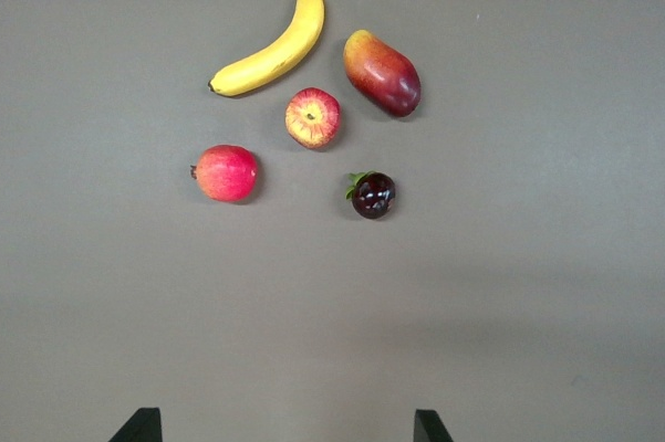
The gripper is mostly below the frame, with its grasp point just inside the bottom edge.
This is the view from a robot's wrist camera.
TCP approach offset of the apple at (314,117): 38.7 cm
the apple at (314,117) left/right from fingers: 1.0 cm to the right
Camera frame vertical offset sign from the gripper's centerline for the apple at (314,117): Up
